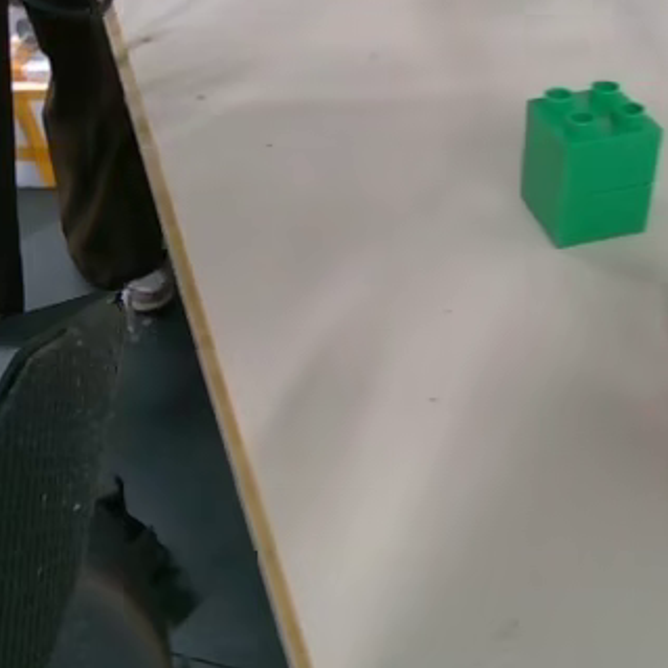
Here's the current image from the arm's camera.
Wider than 0.08 m? I mean the green cube. Answer yes or no.
No
